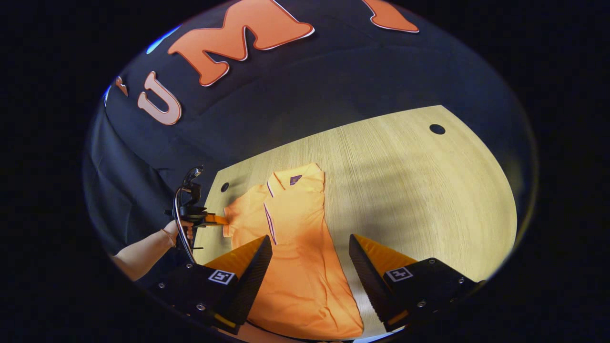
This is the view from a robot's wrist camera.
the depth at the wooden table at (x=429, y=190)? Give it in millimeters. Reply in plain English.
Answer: Maybe 249 mm.
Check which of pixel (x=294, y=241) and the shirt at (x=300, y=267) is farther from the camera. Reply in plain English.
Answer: pixel (x=294, y=241)
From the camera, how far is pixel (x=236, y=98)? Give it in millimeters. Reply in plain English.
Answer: Around 382 mm.
